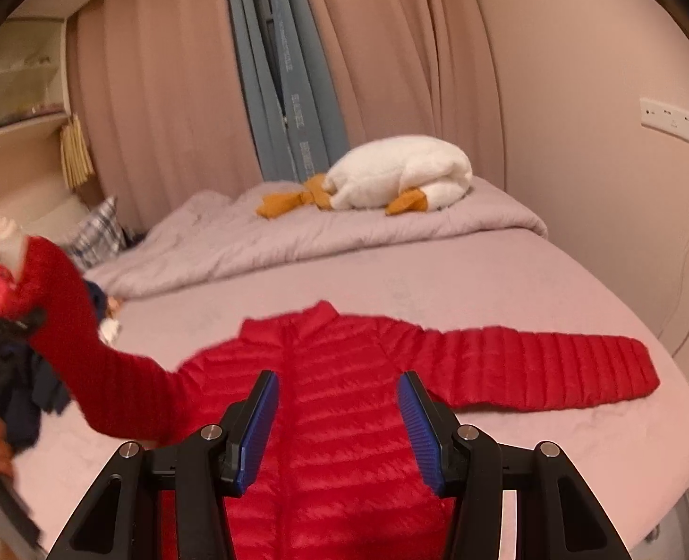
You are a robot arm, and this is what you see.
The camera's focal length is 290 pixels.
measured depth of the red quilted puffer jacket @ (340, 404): 35.3 centimetres
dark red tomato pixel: Not in view
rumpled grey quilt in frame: Yes
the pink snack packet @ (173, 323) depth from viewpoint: No pink snack packet visible
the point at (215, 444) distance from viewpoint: 6.6 centimetres
